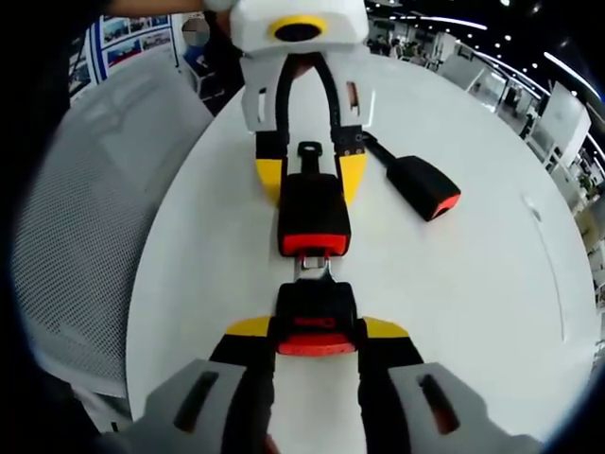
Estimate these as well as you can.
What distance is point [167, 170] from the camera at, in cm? About 22.9 centimeters
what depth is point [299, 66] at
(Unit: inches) About 4.7 inches
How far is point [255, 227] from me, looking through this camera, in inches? About 6.7 inches
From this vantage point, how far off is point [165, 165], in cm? About 22.5 centimeters
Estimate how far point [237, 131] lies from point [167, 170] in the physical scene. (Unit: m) About 0.121 meters
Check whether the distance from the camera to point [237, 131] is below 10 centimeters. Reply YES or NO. NO
